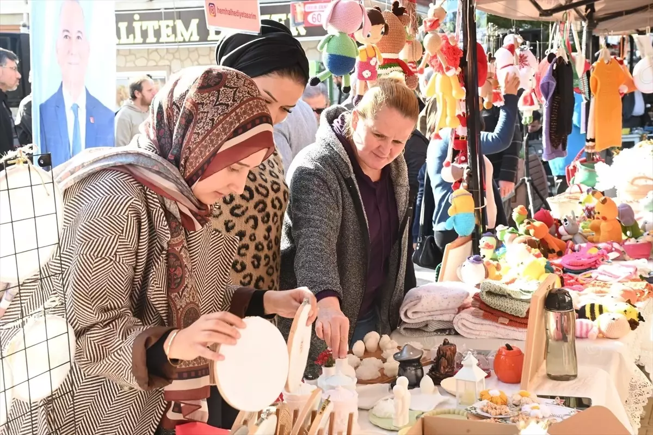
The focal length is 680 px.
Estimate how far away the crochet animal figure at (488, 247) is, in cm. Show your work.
Endpoints: (488, 231), (486, 260)
Actual span ≈ 11.8 cm
Span in pixels = √((488 − 486)² + (260 − 231)²) = 29 px
Depth = focal length × actual span / span in pixels = 680 × 11.8 / 29 = 276.7 cm
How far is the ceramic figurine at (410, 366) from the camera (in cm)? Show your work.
Endpoints: (407, 343), (409, 388)
Actual span ≈ 10.8 cm
Span in pixels = √((409 − 407)² + (388 − 343)²) = 45 px
Depth = focal length × actual span / span in pixels = 680 × 10.8 / 45 = 163.2 cm
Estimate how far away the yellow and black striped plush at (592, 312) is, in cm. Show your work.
Endpoints: (578, 317), (604, 307)
Actual span ≈ 8.6 cm
Span in pixels = √((604 − 578)² + (317 − 307)²) = 28 px
Depth = focal length × actual span / span in pixels = 680 × 8.6 / 28 = 208.9 cm
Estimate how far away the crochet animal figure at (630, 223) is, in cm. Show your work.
Endpoints: (620, 203), (636, 238)
Actual span ≈ 19.1 cm
Span in pixels = √((636 − 620)² + (238 − 203)²) = 38 px
Depth = focal length × actual span / span in pixels = 680 × 19.1 / 38 = 341.8 cm
